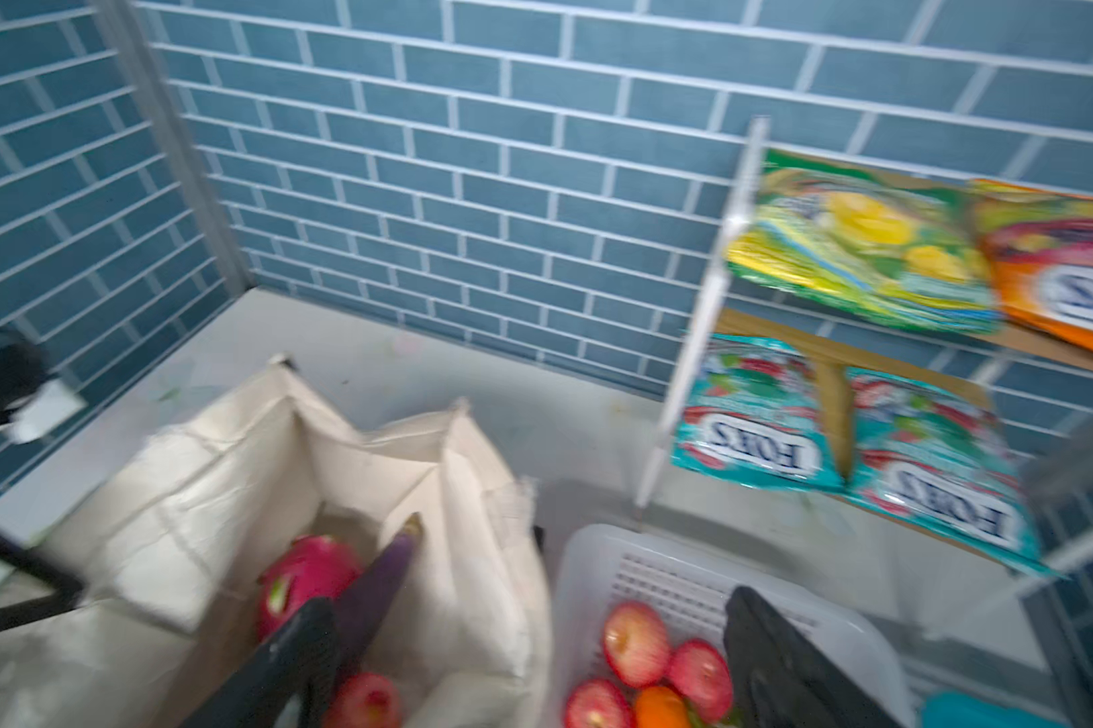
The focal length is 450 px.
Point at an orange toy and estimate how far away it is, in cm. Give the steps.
Location: (662, 696)
Edge pixels: (634, 712), (686, 712)
Size in the image = 686 - 634 = 52 px
True size: about 4.0 cm
Depth = focal length * true size / size in the image = 450 * 4.0 / 52 = 34.6 cm
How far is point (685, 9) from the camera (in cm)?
39.9
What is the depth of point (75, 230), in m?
0.588
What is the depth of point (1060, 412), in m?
0.516
